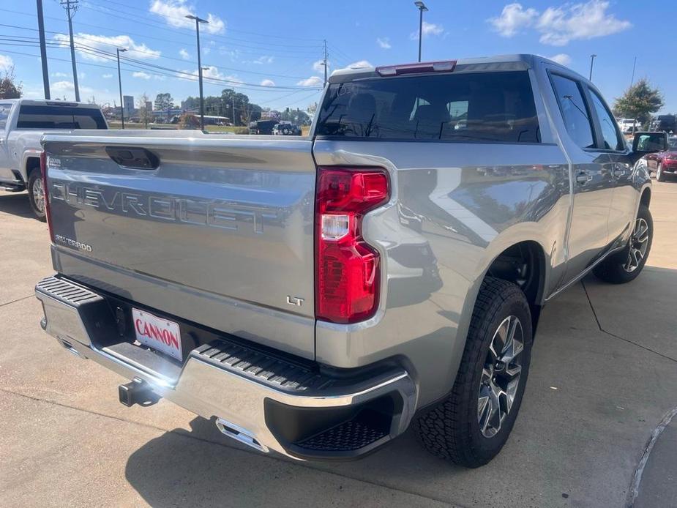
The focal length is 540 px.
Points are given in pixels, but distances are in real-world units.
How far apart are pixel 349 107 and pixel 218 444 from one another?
7.71 ft

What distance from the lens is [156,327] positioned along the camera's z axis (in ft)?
7.89

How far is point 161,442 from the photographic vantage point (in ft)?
9.34

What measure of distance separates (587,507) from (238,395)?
1.61m

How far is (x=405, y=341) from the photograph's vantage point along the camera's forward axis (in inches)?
76.5

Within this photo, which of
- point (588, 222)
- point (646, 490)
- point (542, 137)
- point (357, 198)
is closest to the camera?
point (357, 198)

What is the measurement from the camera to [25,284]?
5434 mm

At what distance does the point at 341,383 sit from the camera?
6.01 feet

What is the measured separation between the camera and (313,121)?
13.9 feet

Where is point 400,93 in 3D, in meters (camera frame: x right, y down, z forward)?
(0.41, -1.06, 3.58)

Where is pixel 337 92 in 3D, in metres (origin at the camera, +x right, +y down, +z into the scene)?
(-0.01, -1.18, 3.96)

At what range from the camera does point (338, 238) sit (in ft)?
5.72

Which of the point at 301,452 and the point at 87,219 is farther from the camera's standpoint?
the point at 87,219

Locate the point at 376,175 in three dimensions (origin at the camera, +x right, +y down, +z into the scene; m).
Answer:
(0.12, -0.26, 1.77)

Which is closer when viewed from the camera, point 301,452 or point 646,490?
point 301,452

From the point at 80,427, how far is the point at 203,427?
0.66 m

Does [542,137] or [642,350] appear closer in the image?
[542,137]

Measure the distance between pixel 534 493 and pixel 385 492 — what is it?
0.67 metres

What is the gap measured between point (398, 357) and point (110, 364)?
4.35 feet

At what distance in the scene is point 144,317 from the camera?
8.07 ft

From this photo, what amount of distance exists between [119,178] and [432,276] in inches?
55.5

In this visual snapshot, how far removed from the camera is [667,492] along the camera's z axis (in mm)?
2438

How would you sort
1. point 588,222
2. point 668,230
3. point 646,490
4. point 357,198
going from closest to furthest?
point 357,198, point 646,490, point 588,222, point 668,230
